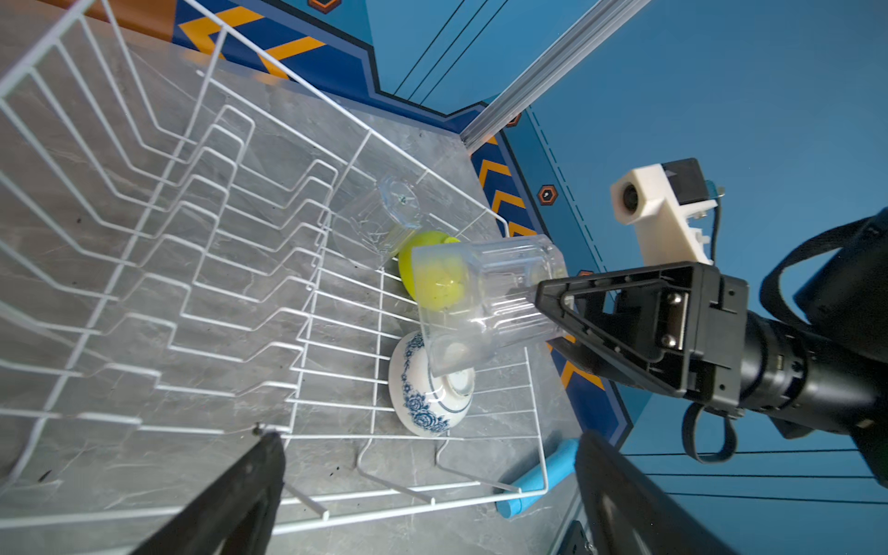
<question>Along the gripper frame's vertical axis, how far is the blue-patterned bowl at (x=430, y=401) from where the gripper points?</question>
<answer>17.3 centimetres down.</answer>
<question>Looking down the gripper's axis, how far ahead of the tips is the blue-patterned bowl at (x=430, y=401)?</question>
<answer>17.4 centimetres forward.</answer>
